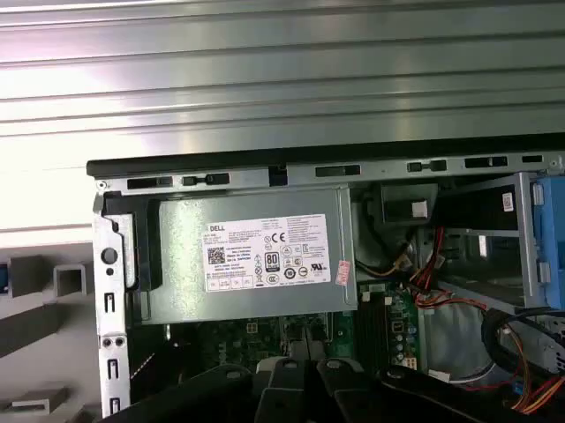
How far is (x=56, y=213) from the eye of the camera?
366 mm

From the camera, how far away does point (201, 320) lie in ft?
0.699

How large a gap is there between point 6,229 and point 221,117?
256 millimetres

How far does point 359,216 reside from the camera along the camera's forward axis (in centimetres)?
36.9

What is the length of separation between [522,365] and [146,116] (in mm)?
437

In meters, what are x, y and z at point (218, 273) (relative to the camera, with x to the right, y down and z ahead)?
(-0.039, 0.035, 0.213)

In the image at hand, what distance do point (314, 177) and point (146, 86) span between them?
25.9cm

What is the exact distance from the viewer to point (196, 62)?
373 millimetres

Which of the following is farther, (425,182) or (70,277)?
(70,277)

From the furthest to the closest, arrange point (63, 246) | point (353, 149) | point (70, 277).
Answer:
1. point (63, 246)
2. point (70, 277)
3. point (353, 149)

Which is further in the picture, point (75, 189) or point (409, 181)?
point (75, 189)

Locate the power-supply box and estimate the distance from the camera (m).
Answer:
(248, 256), 0.214 m

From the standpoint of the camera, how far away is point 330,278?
0.706ft

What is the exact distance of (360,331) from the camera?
352mm

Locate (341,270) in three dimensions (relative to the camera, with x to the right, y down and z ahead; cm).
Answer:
(3.6, 3.4, 21.5)

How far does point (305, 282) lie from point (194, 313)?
7.0cm

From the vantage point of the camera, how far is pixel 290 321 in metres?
0.336

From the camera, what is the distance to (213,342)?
1.146 ft
